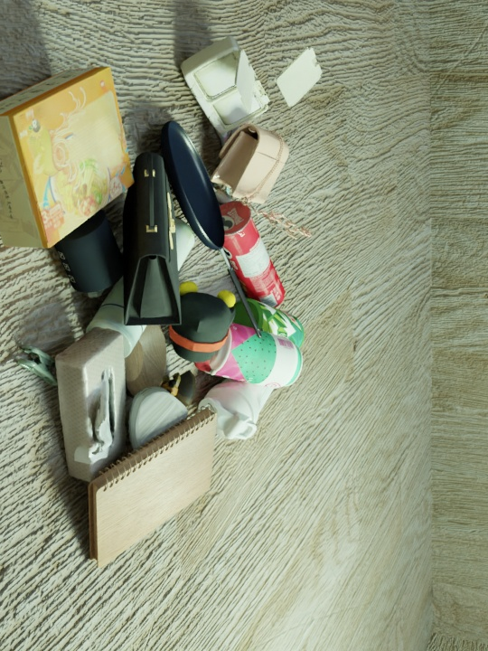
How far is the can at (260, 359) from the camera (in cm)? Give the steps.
Edge pixels: (206, 372), (302, 355)
True size across the line of sight ≈ 16.0 cm
Size in the image = sqrt((302 - 206)^2 + (372 - 355)^2) = 97 px
Focal length ≈ 830 px
Depth = focal length * true size / size in the image = 830 * 16.0 / 97 = 136.9 cm
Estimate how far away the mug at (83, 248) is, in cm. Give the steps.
Edge pixels: (77, 227), (108, 289)
True size across the line of sight ≈ 8.4 cm
Size in the image = sqrt((108 - 77)^2 + (289 - 227)^2) = 69 px
Depth = focal length * true size / size in the image = 830 * 8.4 / 69 = 101.0 cm
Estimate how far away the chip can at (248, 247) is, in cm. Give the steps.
Edge pixels: (227, 202), (272, 306)
True size across the line of sight ≈ 19.9 cm
Size in the image = sqrt((272 - 227)^2 + (306 - 202)^2) = 113 px
Depth = focal length * true size / size in the image = 830 * 19.9 / 113 = 146.2 cm
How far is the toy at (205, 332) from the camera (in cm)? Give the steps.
Edge pixels: (224, 290), (205, 372)
True size across the line of sight ≈ 12.8 cm
Size in the image = sqrt((224 - 205)^2 + (372 - 290)^2) = 84 px
Depth = focal length * true size / size in the image = 830 * 12.8 / 84 = 126.5 cm
